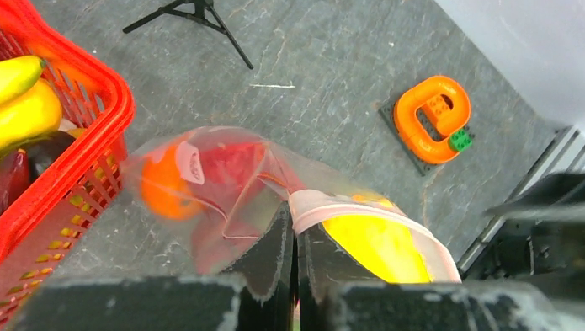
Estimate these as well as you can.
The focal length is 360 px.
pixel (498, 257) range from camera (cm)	55.0
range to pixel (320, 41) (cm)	59.3
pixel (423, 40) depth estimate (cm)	64.5
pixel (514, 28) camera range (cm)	63.5
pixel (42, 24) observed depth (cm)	25.6
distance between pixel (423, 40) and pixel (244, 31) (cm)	32.1
